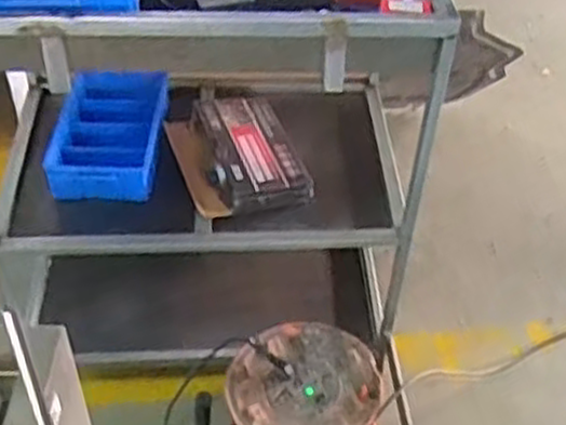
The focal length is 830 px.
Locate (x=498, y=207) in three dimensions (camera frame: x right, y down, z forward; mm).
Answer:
(613, -15, 2335)

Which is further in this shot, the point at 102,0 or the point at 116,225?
the point at 116,225

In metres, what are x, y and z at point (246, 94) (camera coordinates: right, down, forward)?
(-0.082, -0.268, 1.890)

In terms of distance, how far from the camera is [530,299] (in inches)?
82.22

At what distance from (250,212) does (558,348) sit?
0.86 meters

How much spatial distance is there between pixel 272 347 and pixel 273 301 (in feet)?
1.06

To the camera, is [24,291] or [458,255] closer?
[24,291]

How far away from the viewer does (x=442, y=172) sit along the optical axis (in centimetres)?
241.7

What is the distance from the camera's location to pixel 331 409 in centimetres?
163.0

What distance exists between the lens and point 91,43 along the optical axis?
1.35 meters

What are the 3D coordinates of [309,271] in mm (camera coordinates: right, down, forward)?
(66, 147, 2057)

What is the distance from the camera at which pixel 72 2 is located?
124.9 centimetres

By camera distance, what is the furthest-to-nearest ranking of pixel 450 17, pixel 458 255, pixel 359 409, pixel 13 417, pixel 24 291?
pixel 458 255 > pixel 24 291 > pixel 359 409 > pixel 450 17 > pixel 13 417

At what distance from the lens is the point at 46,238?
1.63 m

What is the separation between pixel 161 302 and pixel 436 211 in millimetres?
825

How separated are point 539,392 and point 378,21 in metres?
1.05

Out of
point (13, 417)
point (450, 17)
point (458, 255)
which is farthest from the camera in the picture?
point (458, 255)

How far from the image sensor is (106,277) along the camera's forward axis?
6.760 ft

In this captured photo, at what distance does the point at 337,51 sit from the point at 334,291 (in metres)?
0.84

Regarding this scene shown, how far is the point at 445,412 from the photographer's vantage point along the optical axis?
5.958 feet

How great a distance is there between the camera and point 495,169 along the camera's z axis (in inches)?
95.32

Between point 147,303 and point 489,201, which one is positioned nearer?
point 147,303

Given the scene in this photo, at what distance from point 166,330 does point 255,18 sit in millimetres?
974
